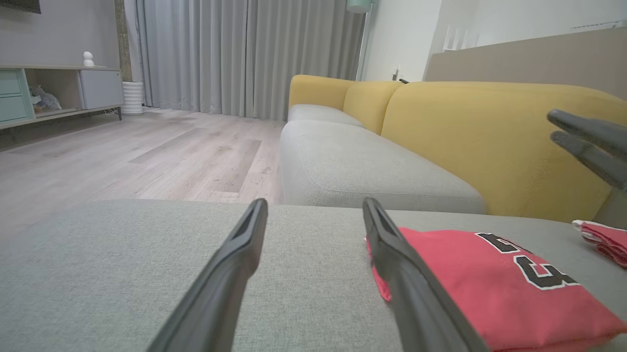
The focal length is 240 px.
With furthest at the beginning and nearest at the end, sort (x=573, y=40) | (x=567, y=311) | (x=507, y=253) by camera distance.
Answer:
(x=573, y=40)
(x=507, y=253)
(x=567, y=311)

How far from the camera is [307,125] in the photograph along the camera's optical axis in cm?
126.7

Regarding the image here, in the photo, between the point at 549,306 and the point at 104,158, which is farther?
the point at 104,158

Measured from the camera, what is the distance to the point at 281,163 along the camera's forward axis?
4.020 ft

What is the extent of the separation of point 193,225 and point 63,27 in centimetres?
293.7

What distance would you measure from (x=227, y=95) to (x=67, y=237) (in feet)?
11.516

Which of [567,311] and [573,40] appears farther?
[573,40]

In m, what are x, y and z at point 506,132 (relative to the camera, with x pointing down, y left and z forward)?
(-0.162, -0.581, 0.700)

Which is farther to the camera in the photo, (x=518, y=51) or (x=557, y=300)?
(x=518, y=51)

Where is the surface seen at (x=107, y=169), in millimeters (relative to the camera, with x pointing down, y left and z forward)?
(-90, 1146, 1296)

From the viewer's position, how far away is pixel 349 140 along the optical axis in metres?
1.002

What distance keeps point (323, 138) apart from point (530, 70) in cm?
87.6

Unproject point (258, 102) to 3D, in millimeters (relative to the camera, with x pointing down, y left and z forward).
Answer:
(-1214, 787, 3455)

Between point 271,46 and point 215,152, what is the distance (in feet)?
7.026

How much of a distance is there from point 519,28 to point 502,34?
0.110 metres

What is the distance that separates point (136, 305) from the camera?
0.198 meters

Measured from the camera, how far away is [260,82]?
3.355m

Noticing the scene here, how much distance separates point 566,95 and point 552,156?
0.157 metres

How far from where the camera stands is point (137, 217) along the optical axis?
1.077 ft

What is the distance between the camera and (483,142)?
30.72 inches

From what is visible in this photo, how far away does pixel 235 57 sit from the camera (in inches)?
126.30

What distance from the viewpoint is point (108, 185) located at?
3.729 feet

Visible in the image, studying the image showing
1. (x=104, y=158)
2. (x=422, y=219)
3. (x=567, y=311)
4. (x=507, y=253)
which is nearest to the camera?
(x=567, y=311)
